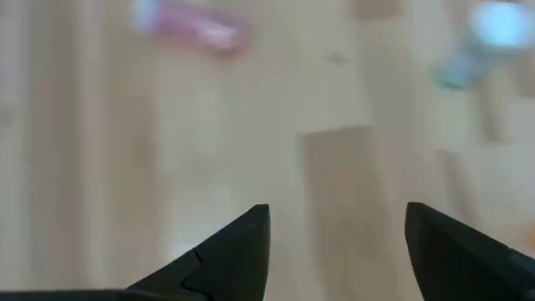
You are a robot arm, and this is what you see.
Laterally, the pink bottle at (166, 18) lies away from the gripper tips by 10.5 cm left.
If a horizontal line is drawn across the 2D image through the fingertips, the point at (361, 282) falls below it.
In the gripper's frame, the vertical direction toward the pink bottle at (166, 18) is up.
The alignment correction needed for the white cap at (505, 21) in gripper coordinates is 9.3 cm right and 5.8 cm up.
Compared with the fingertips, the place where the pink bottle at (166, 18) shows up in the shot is higher.
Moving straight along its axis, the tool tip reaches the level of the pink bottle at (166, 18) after 16.5 cm.
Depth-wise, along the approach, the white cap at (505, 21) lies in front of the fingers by 10.0 cm.
